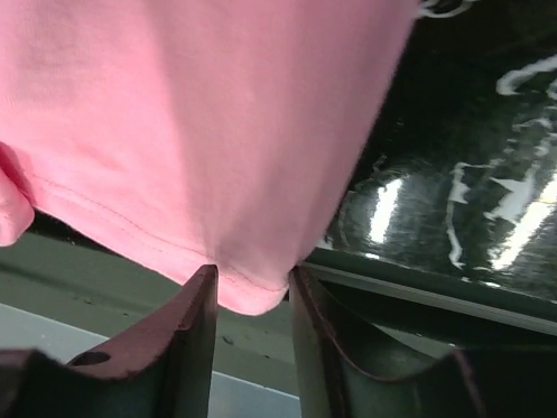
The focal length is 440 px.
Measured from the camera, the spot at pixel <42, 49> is 3.9 in away.
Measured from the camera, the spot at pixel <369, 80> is 3.7 in away.
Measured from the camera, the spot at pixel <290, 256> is 5.6 in away.
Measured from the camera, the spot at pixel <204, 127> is 4.5 in away.
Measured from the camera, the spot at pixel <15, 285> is 10.6 in away.
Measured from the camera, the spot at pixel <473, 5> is 3.1 in away.
